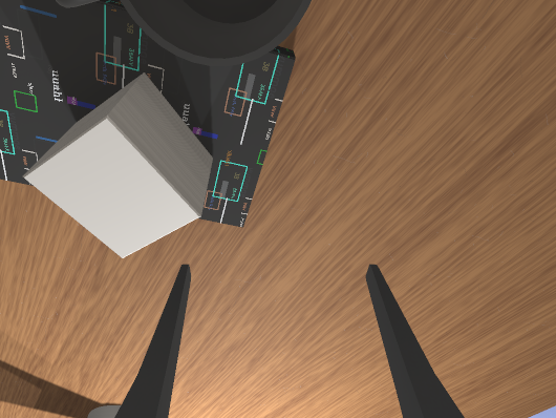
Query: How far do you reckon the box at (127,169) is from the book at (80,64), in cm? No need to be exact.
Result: 8 centimeters or so.
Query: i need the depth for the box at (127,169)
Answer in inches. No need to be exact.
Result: The box at (127,169) sits about 7 inches away.
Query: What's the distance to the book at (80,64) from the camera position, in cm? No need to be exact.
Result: Approximately 20 centimeters.
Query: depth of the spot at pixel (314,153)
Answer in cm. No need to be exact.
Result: The camera is 26 centimeters from the spot at pixel (314,153).
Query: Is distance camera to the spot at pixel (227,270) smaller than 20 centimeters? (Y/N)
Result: N
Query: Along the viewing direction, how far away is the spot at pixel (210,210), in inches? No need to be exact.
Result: The camera is 10 inches from the spot at pixel (210,210).
